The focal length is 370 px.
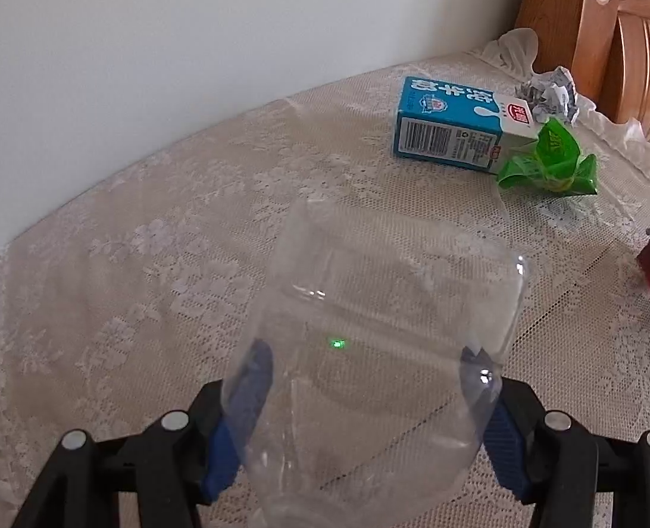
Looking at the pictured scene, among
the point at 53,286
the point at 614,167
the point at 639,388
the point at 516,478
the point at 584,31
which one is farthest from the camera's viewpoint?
the point at 584,31

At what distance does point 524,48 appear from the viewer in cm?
34.9

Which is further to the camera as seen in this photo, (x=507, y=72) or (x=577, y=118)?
(x=507, y=72)

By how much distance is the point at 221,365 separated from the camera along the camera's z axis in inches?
7.20

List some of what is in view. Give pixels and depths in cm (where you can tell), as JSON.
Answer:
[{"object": "blue milk carton", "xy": [449, 131], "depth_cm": 23.6}, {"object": "lace bed cover", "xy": [163, 262]}, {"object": "crumpled paper ball", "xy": [550, 95], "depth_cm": 26.5}, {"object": "green wrapper", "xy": [550, 161], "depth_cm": 20.9}, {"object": "clear plastic bottle", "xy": [371, 321]}]

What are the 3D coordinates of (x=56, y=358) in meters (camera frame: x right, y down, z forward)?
(-0.176, 0.060, 0.185)

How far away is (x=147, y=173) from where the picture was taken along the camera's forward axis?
27.5 centimetres

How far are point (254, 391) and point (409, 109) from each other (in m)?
0.217

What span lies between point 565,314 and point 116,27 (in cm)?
37.1

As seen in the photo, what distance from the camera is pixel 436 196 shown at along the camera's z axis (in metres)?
0.243

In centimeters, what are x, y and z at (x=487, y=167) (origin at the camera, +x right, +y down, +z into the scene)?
(12.1, -7.3, 25.0)

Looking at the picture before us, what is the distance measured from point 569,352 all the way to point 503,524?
10.7 centimetres

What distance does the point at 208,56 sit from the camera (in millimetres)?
260

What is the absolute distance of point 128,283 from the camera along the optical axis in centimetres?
21.5

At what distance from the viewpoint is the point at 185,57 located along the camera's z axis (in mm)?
250

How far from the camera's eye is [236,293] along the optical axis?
0.207 m

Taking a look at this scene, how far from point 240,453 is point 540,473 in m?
0.073

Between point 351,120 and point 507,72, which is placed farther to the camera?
point 507,72
